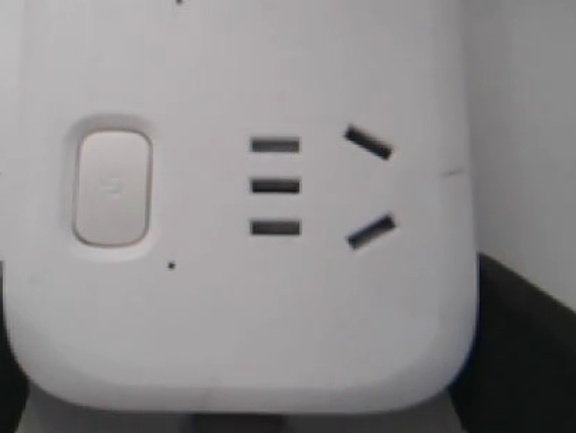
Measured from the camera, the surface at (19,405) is 118 millimeters away.
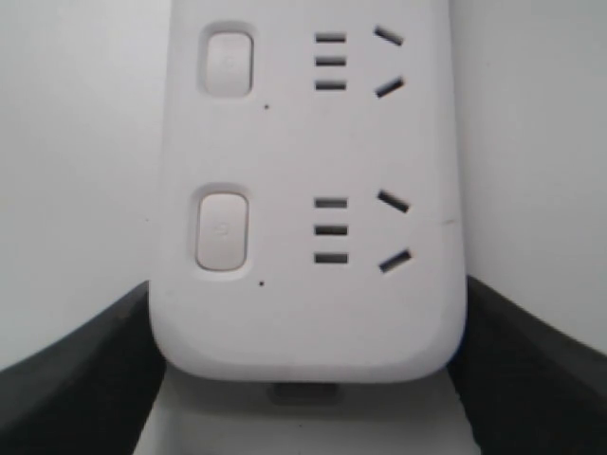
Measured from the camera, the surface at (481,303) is 102 millimeters away.
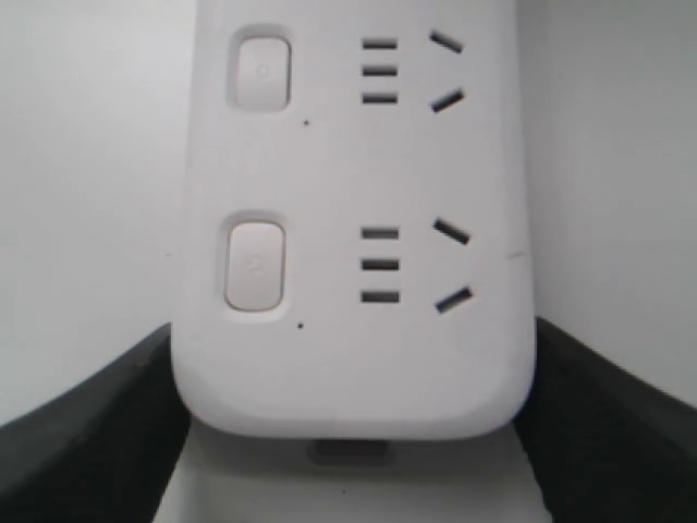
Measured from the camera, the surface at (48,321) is 135 millimeters away.
